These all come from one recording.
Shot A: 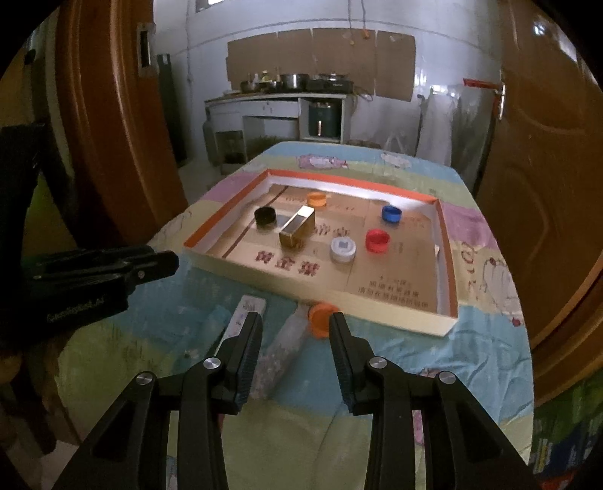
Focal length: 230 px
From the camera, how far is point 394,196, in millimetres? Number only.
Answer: 341
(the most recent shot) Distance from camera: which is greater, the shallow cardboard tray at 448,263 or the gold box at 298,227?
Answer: gold box
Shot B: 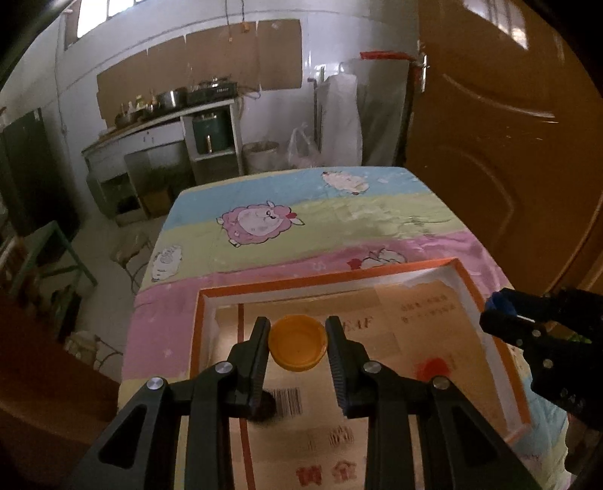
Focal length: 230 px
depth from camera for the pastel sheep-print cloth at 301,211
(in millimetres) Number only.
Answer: 363
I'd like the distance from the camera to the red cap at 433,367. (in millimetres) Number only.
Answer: 169
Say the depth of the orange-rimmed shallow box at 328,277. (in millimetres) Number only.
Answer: 232
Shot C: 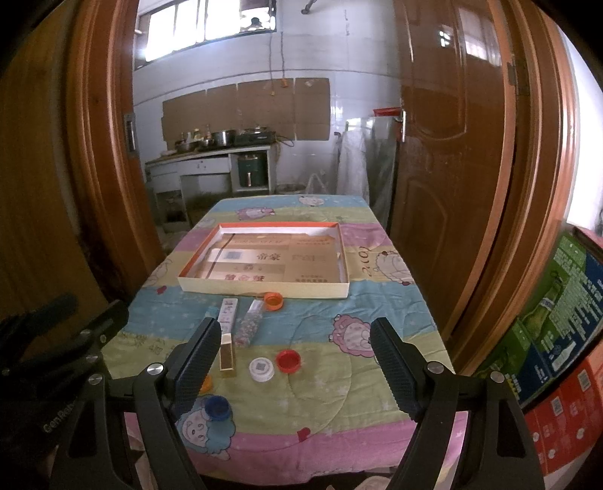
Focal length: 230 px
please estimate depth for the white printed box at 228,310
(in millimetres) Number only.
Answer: 346
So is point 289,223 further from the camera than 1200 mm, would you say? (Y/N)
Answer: N
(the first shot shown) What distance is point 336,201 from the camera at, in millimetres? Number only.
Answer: 360
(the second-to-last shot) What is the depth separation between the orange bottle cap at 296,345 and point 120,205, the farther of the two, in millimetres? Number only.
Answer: 1331
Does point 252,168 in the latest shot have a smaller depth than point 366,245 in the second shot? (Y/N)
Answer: N
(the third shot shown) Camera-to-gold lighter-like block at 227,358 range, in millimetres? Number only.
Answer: 264
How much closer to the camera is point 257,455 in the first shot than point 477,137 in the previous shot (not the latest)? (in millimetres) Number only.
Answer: 343
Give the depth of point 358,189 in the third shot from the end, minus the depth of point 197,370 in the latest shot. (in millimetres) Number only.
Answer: 280
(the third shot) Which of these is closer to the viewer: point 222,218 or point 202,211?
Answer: point 222,218
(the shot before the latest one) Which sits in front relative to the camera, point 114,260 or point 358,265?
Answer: point 358,265
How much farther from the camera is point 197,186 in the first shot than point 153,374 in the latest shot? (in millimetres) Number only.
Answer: 1884
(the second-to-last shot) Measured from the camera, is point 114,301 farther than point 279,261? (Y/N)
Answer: Y
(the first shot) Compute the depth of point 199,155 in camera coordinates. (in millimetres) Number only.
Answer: 2552
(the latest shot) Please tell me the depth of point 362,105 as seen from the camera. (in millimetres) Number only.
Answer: 1873
